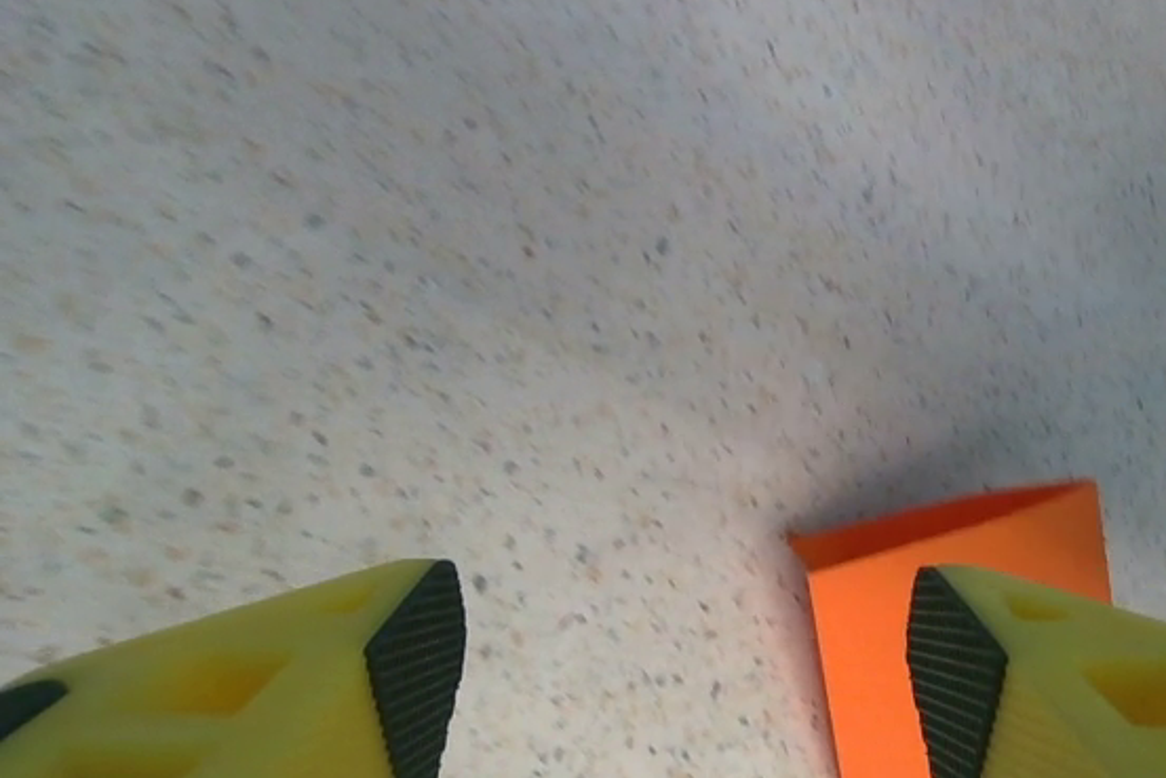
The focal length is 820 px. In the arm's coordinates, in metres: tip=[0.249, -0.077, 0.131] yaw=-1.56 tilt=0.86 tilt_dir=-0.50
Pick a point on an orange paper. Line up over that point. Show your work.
Orange paper: at (951, 532)
Spot straight below the gripper: (437, 550)
Offset right in the picture ≈ 0.132 m
Offset up in the picture ≈ 0.005 m
Picture right, in the arm's axes = (cos(yaw), sin(yaw)) = (cos(-1.56), sin(-1.56)) = (0.011, -1.000)
Picture up, in the arm's axes = (-sin(yaw), cos(yaw)) = (1.000, 0.011)
Move = offset right × picture right + offset up × picture up = 0.132 × (0.011, -1.000) + 0.005 × (1.000, 0.011) = (0.006, -0.132) m
New position = tip + move = (0.249, -0.077) + (0.006, -0.132) = (0.255, -0.209) m
Length of the move = √(0.006² + (-0.132)²) = 0.132 m
Lined up before the move (within 0.02 m)? 0.132 ≥ 0.02, so no
